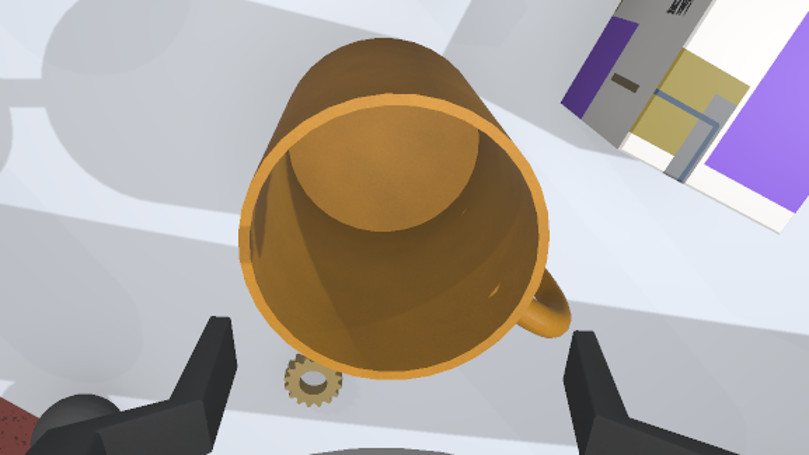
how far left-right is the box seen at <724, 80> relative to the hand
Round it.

Best guess: 10cm right.

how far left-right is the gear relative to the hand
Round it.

Best guess: 5cm left.

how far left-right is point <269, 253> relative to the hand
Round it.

Best guess: 4cm left.

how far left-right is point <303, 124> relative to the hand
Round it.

Best guess: 3cm left.

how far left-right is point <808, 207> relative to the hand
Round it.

Best guess: 18cm right.

